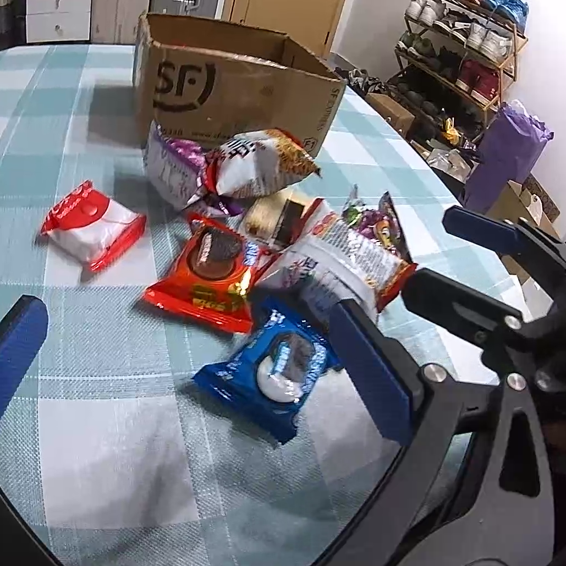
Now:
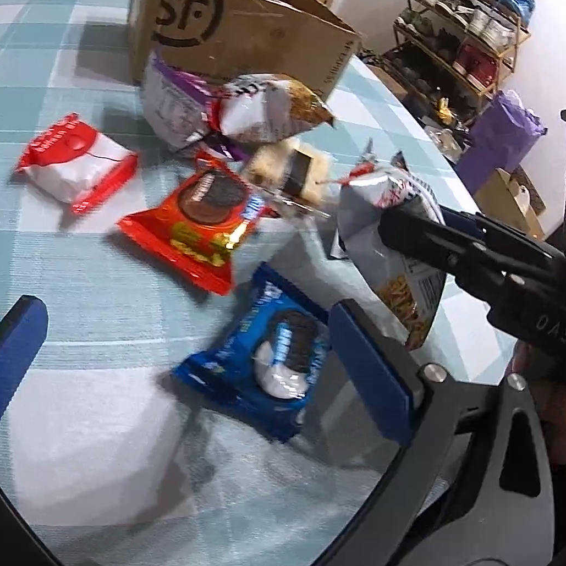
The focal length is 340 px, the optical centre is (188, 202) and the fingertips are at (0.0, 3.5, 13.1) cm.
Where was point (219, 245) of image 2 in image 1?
[233, 294]
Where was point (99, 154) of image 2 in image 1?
[111, 219]
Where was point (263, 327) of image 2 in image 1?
[266, 344]
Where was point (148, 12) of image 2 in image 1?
[147, 82]
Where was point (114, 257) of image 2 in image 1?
[127, 305]
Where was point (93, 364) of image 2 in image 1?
[111, 395]
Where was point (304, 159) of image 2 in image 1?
[296, 207]
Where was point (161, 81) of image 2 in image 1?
[161, 151]
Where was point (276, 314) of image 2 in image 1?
[278, 335]
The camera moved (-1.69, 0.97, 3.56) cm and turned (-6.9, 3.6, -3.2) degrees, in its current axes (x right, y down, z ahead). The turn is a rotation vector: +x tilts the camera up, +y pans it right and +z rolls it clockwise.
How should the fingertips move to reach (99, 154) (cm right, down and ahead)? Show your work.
Match in image 1: (111, 219)
Lens distortion: too large to triangulate
Depth ≈ 21.9 cm
Right of the camera ≈ -5.9 cm
Down from the camera ≈ -3.2 cm
Offset = (right, down, depth) - fingertips = (-5.9, -3.2, 21.9) - (0.0, 3.5, 13.1) = (-5.9, -6.7, 8.8) cm
Is that point where the fingertips would close? no
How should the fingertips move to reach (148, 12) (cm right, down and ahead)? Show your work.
Match in image 1: (147, 82)
Lens distortion: too large to triangulate
Depth ≈ 26.6 cm
Right of the camera ≈ -3.6 cm
Down from the camera ≈ -16.8 cm
Offset = (right, down, depth) - fingertips = (-3.6, -16.8, 26.6) - (0.0, 3.5, 13.1) = (-3.6, -20.3, 13.5) cm
Is that point where the fingertips would close? no
